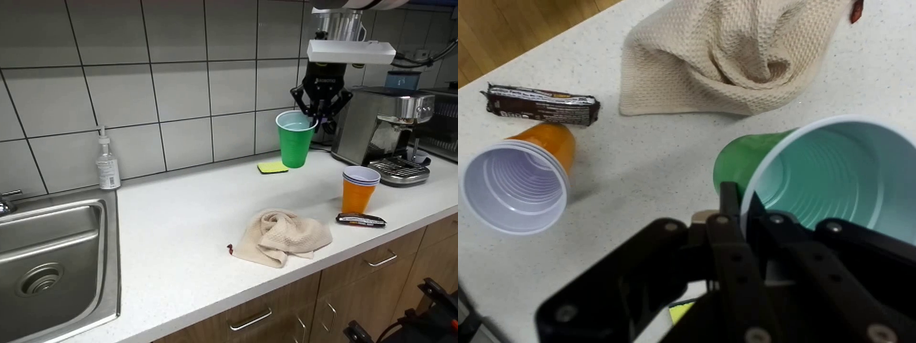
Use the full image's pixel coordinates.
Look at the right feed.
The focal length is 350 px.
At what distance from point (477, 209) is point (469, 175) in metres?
0.034

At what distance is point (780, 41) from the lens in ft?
1.263

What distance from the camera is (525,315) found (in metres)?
0.536

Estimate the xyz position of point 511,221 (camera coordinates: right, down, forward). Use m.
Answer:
(-0.168, 0.048, 0.328)

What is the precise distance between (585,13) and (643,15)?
0.828m

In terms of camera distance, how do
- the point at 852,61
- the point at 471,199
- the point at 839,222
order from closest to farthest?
the point at 839,222 → the point at 471,199 → the point at 852,61

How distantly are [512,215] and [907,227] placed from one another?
0.319m

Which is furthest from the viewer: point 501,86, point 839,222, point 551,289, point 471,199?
point 551,289

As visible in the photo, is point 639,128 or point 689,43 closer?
point 689,43

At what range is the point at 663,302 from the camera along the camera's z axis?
12.0 centimetres

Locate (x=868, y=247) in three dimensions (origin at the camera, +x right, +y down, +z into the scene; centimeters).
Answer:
(5.6, 2.4, 11.1)

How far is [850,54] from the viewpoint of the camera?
424 mm

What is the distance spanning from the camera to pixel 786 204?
0.894ft

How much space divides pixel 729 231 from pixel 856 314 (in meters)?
0.051

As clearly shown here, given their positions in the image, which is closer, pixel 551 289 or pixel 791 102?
pixel 791 102

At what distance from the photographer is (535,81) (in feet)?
1.287

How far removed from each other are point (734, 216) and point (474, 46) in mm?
1257

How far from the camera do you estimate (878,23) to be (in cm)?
41.3

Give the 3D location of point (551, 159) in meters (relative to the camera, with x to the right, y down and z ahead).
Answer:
(-0.123, -0.011, 0.312)

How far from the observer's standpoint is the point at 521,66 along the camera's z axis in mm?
385

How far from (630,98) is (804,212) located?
248mm

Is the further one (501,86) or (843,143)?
(501,86)

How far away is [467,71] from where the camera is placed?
1.118 m
